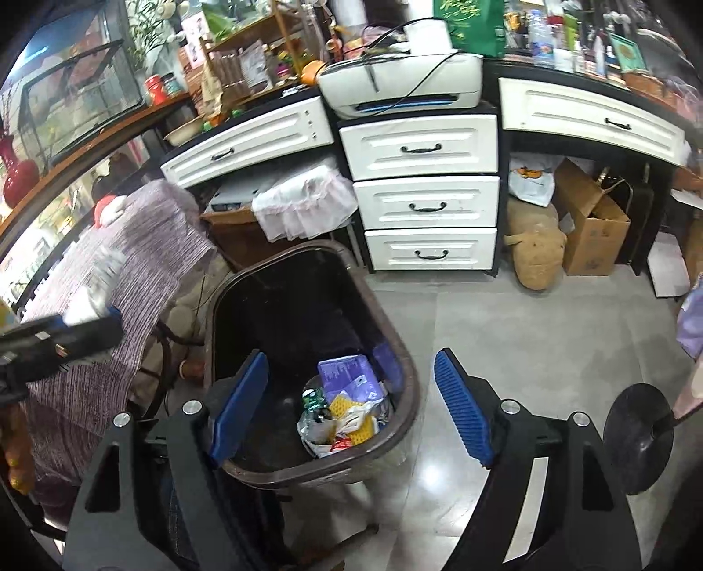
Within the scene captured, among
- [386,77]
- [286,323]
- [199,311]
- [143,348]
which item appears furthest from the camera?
[199,311]

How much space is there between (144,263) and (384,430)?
0.301 m

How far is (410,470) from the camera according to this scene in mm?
567

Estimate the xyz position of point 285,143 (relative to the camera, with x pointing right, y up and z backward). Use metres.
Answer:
(-0.205, 0.431, -0.725)

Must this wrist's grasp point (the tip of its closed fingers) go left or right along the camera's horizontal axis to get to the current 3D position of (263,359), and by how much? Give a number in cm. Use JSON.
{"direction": "left", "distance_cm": 4.0}

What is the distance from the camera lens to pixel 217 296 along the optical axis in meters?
0.353

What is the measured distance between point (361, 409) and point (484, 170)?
0.674 meters

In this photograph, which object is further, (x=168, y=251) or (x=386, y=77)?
(x=386, y=77)

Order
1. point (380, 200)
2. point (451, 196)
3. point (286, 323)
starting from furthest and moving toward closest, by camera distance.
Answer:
point (380, 200), point (451, 196), point (286, 323)

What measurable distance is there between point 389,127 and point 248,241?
804mm

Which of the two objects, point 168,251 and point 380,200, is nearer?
point 168,251

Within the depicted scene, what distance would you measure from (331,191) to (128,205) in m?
0.574

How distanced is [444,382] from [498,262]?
89.0 centimetres

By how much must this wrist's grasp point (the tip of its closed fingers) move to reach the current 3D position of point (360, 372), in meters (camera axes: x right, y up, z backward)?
(0.014, -0.124, -0.349)

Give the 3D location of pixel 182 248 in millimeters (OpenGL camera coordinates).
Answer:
(-248, 53, -336)

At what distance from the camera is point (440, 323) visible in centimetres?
85.5

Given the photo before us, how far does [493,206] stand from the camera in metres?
0.705

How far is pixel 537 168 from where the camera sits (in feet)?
2.550

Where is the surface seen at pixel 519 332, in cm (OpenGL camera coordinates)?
(53.5, -15.3, -74.3)

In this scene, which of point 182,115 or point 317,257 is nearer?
point 317,257

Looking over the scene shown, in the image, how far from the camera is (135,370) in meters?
0.194

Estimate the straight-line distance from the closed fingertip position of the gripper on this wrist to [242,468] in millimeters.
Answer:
163

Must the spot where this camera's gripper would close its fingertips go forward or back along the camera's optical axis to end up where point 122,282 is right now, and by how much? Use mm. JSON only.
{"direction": "forward", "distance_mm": 84}

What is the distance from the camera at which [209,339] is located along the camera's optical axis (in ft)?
0.976

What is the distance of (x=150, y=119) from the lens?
2.777 feet

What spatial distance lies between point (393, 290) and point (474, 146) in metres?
0.588

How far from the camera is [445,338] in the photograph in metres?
0.815
